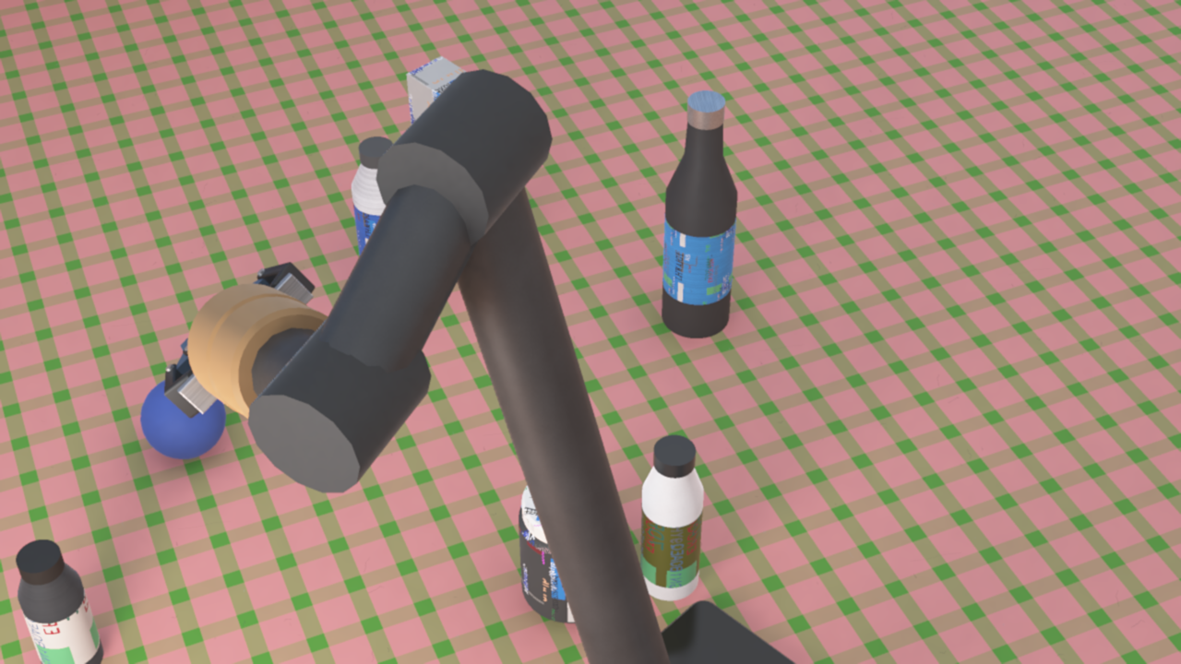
Between the ball @ (x=178, y=428) and point (x=1029, y=172), which is further from where the shot was taken?
Answer:
point (x=1029, y=172)
How much further away from here is point (x=199, y=106) than point (x=8, y=548)? (Unit: m)
Answer:
0.43
Is point (x=999, y=205) in front of the bottle @ (x=672, y=520), as seen from the camera?
Answer:
No.
What distance separates point (x=24, y=605) from the bottle @ (x=672, y=520)? (Unit: m)
Answer:
0.45
Depth estimate for point (x=86, y=612), please. (Unit: m)
Answer:
1.22
Pick the nearer of point (x=527, y=267) and point (x=24, y=605).
Answer:
point (x=527, y=267)
What's the straight distance from point (x=527, y=267) over to the ball @ (x=178, y=428)? (Unit: m)
Answer:
0.61
Point (x=1029, y=172) to point (x=199, y=106), how far? (Unit: m)
Answer:
0.83
